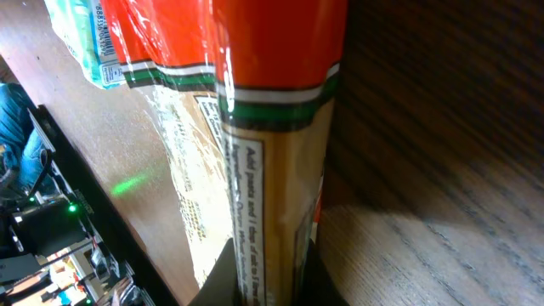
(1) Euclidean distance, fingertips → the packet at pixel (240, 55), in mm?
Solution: roughly 72 mm
